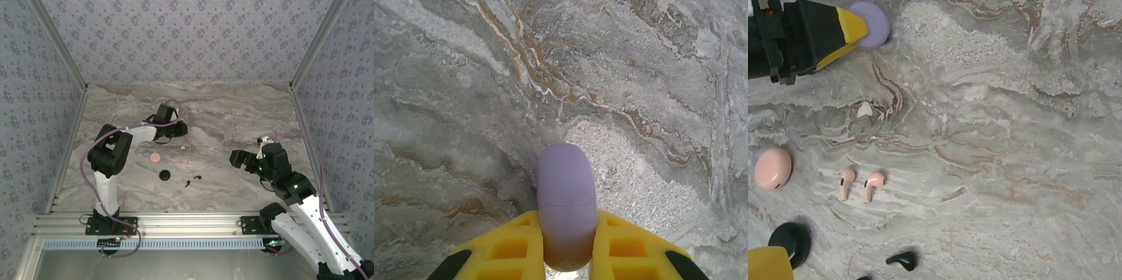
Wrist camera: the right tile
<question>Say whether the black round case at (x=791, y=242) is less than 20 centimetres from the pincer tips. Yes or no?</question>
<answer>no</answer>
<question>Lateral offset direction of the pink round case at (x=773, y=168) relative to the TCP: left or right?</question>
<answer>left</answer>
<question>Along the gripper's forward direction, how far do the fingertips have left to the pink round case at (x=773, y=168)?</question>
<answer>about 28.1 centimetres</answer>
